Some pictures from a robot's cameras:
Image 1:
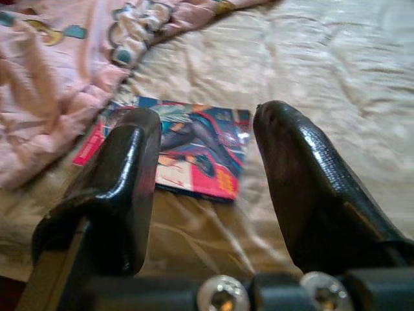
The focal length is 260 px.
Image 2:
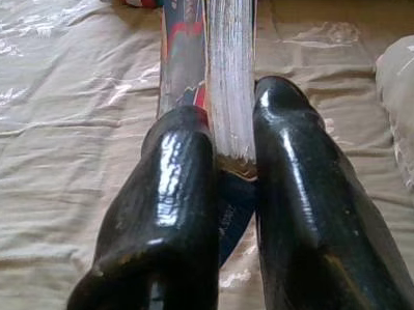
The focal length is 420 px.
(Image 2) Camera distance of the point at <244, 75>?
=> The depth is 8.6 cm.
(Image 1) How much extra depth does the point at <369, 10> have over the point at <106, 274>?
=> The point at <369, 10> is 62.2 cm farther back.
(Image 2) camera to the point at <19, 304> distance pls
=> Looks like 44.3 cm.
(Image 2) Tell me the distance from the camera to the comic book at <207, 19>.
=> Estimated at 9.4 cm.
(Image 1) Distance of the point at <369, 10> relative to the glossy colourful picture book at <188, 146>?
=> The distance is about 68.8 cm.
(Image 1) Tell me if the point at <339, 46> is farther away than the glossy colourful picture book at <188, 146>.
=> yes
